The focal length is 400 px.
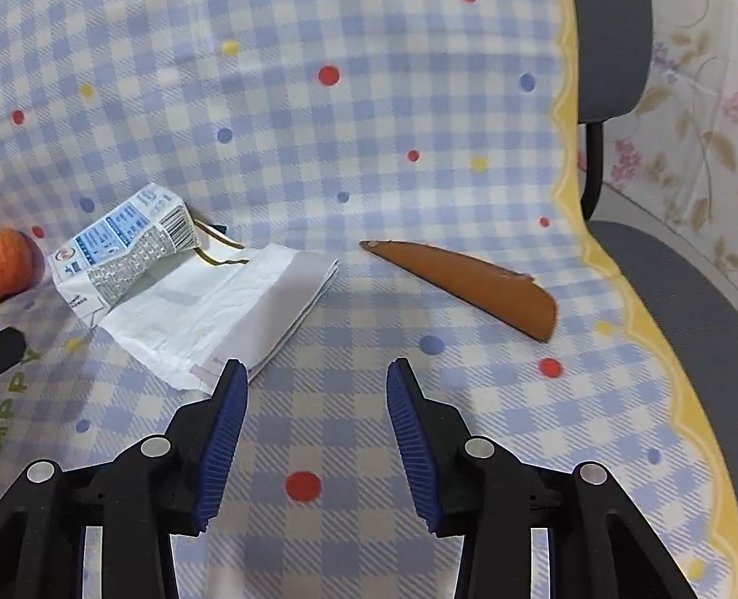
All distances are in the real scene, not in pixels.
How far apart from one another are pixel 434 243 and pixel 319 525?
0.218m

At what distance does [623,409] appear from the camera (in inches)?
7.36

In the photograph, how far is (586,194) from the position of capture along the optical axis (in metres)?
0.354

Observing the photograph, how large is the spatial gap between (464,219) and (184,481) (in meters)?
0.289

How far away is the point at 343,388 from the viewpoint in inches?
7.87

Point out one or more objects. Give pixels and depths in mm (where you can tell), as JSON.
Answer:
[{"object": "crumpled white paper bag", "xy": [227, 311], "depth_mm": 232}, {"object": "brown pointed wrapper", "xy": [466, 282], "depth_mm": 252}, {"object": "grey chair", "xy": [699, 324]}, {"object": "crushed blue-and-white milk carton", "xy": [123, 249], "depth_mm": 222}]

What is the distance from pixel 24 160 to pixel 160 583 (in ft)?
1.115

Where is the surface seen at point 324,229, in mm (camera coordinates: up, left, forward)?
(55, 35, 309)

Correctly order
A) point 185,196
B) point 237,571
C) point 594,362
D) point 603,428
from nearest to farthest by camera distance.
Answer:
point 237,571
point 603,428
point 594,362
point 185,196

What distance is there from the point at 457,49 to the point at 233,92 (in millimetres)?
169

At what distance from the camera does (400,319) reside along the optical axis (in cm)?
23.9

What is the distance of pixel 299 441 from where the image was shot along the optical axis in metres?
0.175

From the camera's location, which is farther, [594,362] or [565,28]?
[565,28]

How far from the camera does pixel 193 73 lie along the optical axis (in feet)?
0.747

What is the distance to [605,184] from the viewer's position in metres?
0.469

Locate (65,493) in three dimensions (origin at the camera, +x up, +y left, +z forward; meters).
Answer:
(-0.041, 0.059, 0.056)

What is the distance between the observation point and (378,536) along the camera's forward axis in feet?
0.478

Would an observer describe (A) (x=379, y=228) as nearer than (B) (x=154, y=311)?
No
